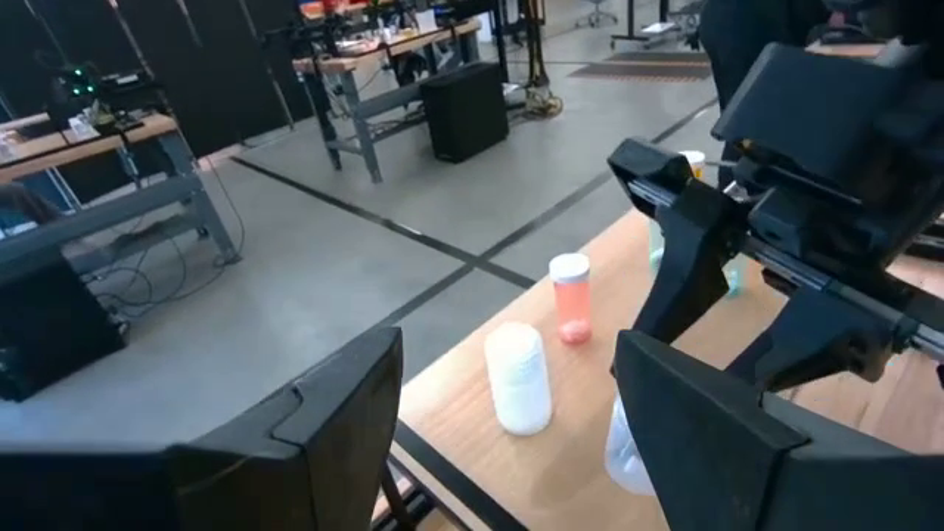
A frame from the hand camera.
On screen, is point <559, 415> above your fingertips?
No.
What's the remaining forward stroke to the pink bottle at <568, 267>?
It's 0.195 metres.
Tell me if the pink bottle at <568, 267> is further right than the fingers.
Yes
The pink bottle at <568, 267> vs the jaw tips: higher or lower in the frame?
In the frame, the pink bottle at <568, 267> appears higher than the jaw tips.
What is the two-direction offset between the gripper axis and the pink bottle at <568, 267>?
The gripper should go 0.050 metres to the right and 0.049 metres down.
